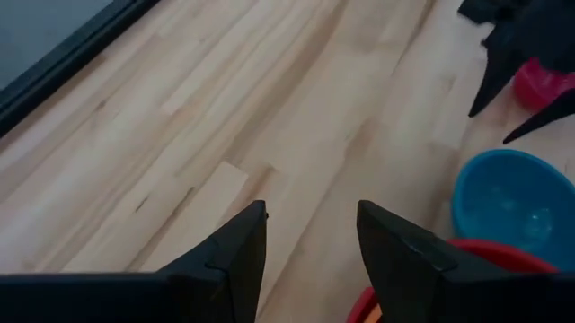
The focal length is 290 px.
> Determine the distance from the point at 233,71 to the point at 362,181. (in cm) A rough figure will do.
I'd say 24 cm.
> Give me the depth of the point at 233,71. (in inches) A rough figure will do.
The depth is 17 in.
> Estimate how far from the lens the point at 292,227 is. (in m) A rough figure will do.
I'd estimate 0.35 m.
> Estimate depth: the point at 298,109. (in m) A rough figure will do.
Maybe 0.41 m.
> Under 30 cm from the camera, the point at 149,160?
No
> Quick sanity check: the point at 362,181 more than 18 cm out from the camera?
Yes
